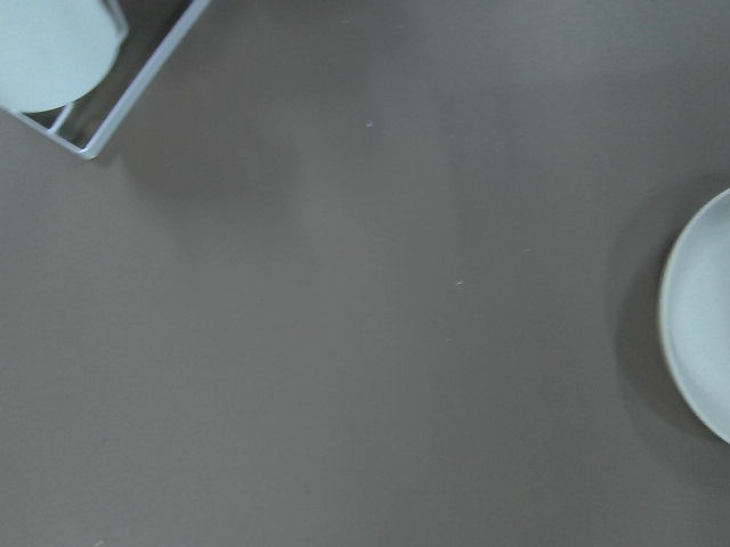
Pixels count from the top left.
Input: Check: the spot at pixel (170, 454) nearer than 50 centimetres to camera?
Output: yep
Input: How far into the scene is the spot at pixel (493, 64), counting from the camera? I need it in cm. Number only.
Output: 38.8
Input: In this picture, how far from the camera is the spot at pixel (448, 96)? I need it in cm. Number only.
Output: 38.2
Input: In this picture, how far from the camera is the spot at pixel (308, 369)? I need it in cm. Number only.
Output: 35.2
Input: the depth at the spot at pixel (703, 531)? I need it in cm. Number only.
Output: 37.2
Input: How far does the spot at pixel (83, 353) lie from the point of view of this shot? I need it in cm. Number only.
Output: 33.7
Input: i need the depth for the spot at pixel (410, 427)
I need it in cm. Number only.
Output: 35.6
